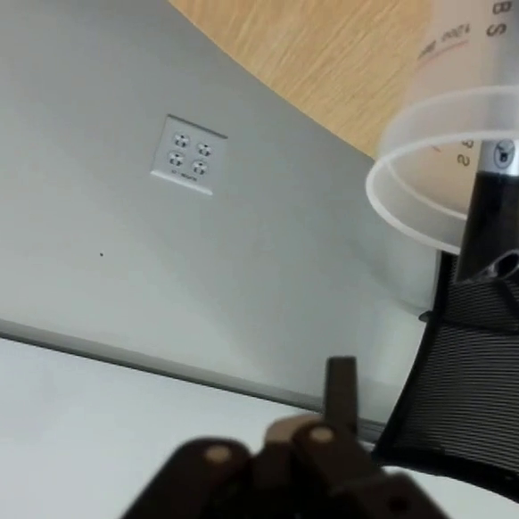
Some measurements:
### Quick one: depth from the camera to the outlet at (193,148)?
The camera is 124.5 cm from the outlet at (193,148).

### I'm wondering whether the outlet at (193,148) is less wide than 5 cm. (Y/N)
N.

